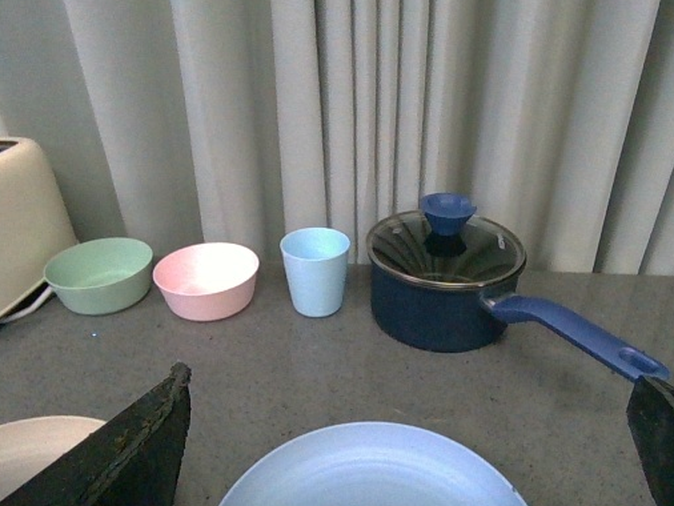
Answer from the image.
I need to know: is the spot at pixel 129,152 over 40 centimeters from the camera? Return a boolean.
True

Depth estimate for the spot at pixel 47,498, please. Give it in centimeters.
The depth is 6.8 centimeters.

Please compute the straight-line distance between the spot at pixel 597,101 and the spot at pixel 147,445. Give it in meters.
That's roughly 0.612 meters.

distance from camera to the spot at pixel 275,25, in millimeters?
I'd estimate 560 millimeters.

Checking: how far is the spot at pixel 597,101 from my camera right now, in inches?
That's 22.4 inches.

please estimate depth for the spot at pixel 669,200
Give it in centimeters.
It's roughly 62.4 centimeters from the lens.

